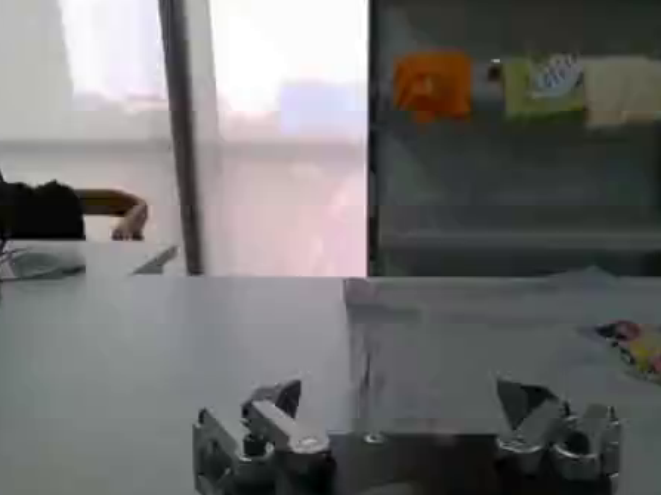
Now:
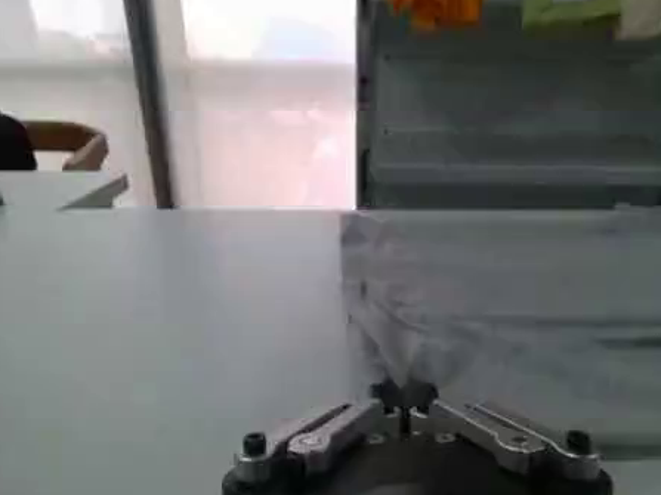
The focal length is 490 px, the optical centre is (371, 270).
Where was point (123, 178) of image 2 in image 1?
[173, 248]
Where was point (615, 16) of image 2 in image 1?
[582, 110]
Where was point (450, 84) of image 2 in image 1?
[450, 161]
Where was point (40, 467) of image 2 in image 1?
[154, 445]
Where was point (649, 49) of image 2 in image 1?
[627, 130]
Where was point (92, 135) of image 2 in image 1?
[136, 203]
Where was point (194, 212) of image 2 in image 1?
[233, 278]
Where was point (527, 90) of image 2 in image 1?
[519, 166]
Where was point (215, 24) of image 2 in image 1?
[245, 108]
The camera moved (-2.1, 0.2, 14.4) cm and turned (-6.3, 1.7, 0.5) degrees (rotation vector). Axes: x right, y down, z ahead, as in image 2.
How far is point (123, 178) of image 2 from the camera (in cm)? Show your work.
Match in image 1: (173, 248)
Lens distortion: small
With the camera's turn undone = (173, 248) rotated by (6.3, -1.7, -0.5) degrees = (153, 195)
Parallax in x = 153 - 123 = 30 px
Pixels from centre = 153 - 371 = -218 px
Depth = (focal length × move right - pixels from centre × move ahead) / parallax = (490 × (-2.1) - (-218) × 14.4) / 30 = (-1029 - (-3139.2)) / 30 = 2110.2 / 30 = 70.3 cm
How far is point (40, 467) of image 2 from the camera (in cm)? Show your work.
Match in image 1: (154, 445)
Lens distortion: small
With the camera's turn undone = (154, 445) rotated by (6.3, -1.7, -0.5) degrees = (145, 390)
Parallax in x = 145 - 40 = 105 px
Pixels from centre = 145 - 371 = -226 px
Depth = (focal length × move right - pixels from centre × move ahead) / parallax = (490 × (-2.1) - (-226) × 14.4) / 105 = (-1029 - (-3254.4)) / 105 = 2225.4 / 105 = 21.2 cm
